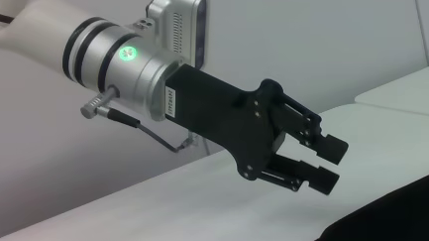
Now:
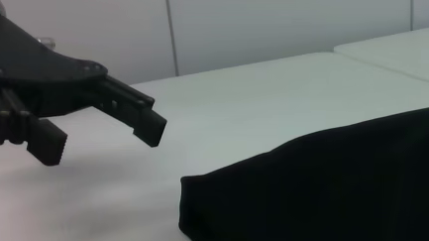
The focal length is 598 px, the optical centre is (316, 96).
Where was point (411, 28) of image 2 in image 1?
[428, 63]
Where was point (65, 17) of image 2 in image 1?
[94, 119]
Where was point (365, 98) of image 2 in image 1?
[392, 149]
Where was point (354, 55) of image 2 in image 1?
[376, 102]
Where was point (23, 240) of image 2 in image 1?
out of view
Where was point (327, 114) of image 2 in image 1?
[357, 173]
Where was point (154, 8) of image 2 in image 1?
hidden
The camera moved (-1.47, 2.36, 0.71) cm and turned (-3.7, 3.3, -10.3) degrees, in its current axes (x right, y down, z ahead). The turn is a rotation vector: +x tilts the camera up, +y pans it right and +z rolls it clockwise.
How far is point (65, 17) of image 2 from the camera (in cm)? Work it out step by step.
Same point in image 1: (94, 119)
Lens distortion: small
Corrected for the turn = (94, 119) rotated by (3.7, -3.3, 10.3) degrees = (57, 36)
Shift in y = 36 - 17 = 19 px
Pixels from centre = 36 - 96 = -60 px
Depth = (focal length · move down - pixels from centre · move ahead) / shift = (598 · 2.36 - (-60) · 0.71) / 19 = (1411.28 - (-42.6)) / 19 = 1453.88 / 19 = 76.5 cm
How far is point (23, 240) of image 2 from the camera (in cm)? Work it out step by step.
Same point in image 1: out of view, so can't triangulate
Depth ≈ 39.5 cm
